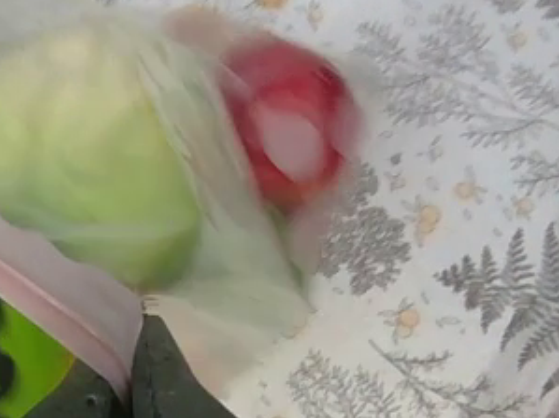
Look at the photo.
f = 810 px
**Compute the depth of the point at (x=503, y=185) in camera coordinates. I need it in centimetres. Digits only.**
48.3

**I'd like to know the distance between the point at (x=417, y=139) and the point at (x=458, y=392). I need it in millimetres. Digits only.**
145

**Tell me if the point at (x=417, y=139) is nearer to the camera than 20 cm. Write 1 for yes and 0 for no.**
0

